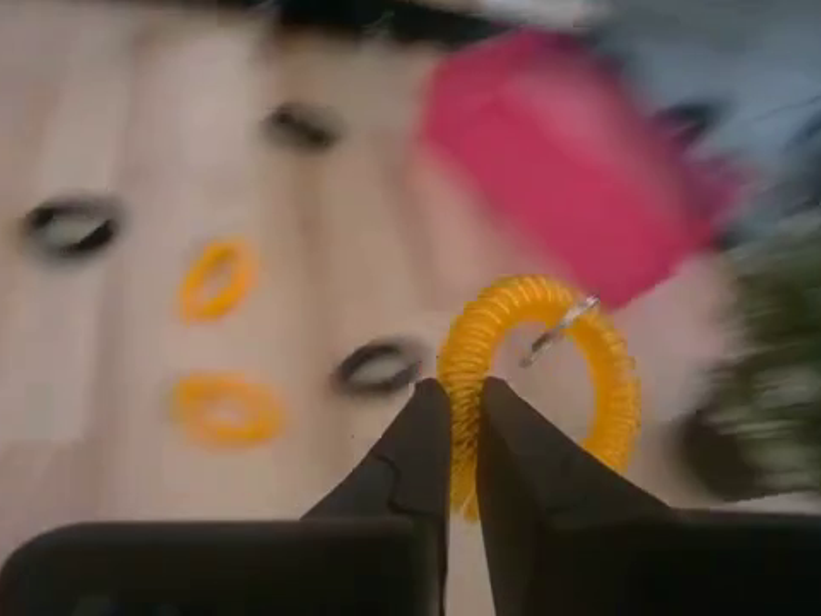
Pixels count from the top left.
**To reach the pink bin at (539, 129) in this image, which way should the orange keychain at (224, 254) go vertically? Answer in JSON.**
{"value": "up"}

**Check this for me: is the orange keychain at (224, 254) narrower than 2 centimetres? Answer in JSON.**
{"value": false}

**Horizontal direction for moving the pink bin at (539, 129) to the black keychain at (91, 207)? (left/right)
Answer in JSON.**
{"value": "left"}

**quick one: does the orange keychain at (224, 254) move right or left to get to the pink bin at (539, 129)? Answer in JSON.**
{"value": "right"}

